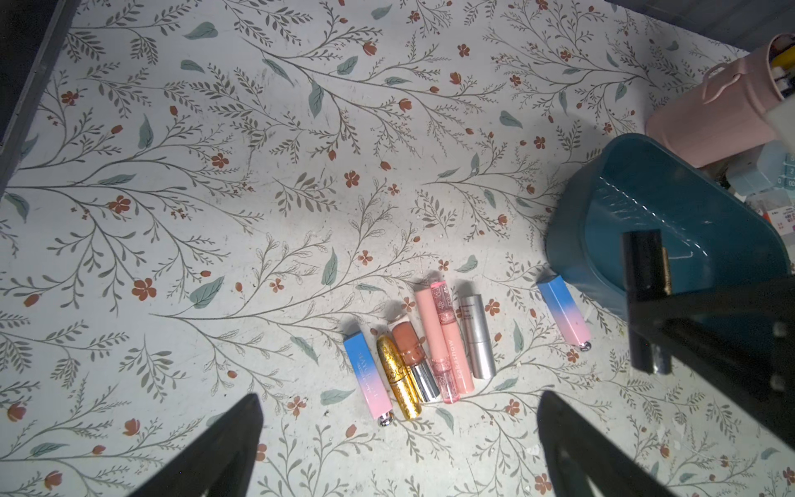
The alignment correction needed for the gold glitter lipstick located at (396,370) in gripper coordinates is 0.1 centimeters to the left and 12.0 centimeters down.
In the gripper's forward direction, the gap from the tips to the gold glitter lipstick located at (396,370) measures 11.8 centimeters.
